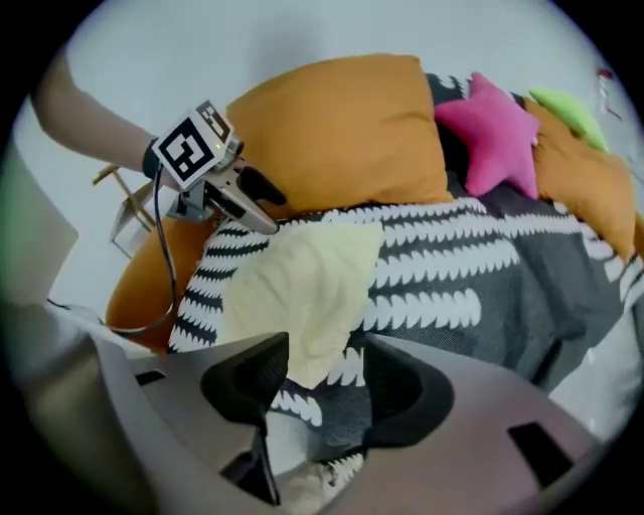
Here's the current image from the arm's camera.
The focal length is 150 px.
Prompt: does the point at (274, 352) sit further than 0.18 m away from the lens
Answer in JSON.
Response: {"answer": false}

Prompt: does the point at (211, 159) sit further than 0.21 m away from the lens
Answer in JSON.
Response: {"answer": false}

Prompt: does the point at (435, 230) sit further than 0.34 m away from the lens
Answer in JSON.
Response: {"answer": false}

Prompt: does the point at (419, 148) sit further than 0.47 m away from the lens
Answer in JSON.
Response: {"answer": false}

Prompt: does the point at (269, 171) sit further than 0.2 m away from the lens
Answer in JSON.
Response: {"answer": true}

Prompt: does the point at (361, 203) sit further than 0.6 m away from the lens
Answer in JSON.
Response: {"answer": false}

